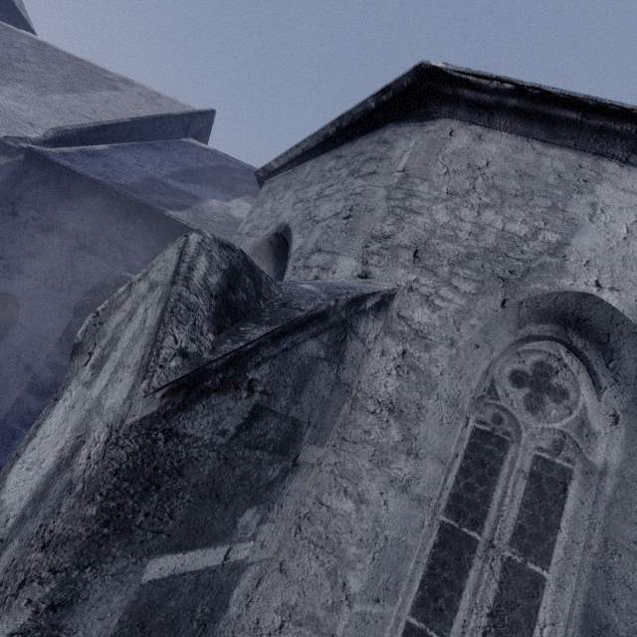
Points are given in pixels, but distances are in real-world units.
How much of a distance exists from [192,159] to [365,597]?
12.1m

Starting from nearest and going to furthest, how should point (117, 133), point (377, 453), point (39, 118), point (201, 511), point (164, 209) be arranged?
1. point (201, 511)
2. point (377, 453)
3. point (164, 209)
4. point (39, 118)
5. point (117, 133)

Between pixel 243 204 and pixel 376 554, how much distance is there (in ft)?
29.8

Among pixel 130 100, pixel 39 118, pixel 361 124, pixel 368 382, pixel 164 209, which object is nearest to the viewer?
pixel 368 382

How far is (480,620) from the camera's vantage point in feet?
5.90

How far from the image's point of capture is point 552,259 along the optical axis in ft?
7.01

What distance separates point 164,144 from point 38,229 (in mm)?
5392

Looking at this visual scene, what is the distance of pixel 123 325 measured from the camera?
118cm

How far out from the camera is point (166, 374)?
938 millimetres

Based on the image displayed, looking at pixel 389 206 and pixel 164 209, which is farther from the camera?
pixel 164 209

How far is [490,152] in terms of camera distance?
2453 mm

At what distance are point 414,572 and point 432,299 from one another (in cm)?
167

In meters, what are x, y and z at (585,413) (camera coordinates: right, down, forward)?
(1.74, 0.62, 2.07)

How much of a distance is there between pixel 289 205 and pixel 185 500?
118 inches

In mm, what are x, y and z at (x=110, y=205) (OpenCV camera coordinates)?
(-4933, -2685, 7570)

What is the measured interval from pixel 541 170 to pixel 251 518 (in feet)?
9.71

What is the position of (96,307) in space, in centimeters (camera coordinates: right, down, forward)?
(-255, -13, 365)

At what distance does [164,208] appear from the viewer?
23.7 ft

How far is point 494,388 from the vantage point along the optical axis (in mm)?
2203

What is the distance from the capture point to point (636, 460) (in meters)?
1.85

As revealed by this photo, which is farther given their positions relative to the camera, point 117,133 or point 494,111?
point 117,133

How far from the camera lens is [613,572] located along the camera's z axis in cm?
170

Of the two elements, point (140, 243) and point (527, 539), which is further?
point (140, 243)
